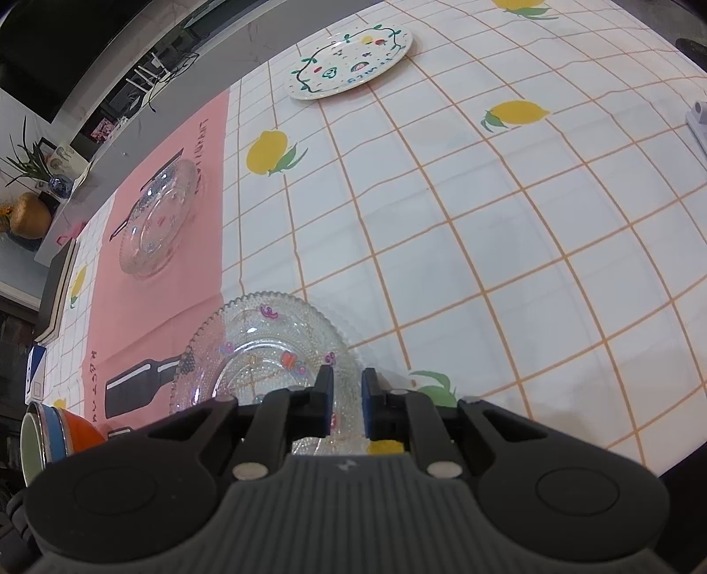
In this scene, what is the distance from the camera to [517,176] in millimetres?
168

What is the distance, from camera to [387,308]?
7.03 inches

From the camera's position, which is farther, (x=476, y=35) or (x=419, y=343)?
(x=476, y=35)

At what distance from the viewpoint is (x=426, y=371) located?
0.16 m

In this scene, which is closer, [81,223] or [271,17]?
[271,17]

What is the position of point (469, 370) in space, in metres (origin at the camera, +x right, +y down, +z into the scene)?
(0.058, 0.035, 0.148)

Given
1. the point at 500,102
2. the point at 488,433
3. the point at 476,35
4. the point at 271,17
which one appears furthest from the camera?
the point at 271,17

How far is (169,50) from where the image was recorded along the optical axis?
3.495 feet

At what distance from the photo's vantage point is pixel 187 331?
24.6cm

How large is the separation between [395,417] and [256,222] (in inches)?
8.07

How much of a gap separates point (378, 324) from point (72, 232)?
2192 millimetres

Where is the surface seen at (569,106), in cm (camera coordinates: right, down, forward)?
(15.5, -13.4, 16.4)

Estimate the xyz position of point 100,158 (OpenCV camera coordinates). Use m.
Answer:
(-1.274, -0.719, 1.239)

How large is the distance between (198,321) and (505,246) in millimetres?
222

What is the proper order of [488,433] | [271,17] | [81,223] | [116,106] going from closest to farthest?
1. [488,433]
2. [271,17]
3. [116,106]
4. [81,223]

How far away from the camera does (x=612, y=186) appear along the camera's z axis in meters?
0.14

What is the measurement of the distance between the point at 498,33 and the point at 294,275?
0.30 m

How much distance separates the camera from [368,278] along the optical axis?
0.19 meters

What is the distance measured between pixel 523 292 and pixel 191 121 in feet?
1.66

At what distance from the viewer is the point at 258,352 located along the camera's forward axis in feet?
0.60

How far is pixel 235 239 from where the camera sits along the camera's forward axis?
0.26 metres

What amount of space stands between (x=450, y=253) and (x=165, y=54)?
171.6cm

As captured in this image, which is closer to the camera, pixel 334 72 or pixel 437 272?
pixel 437 272
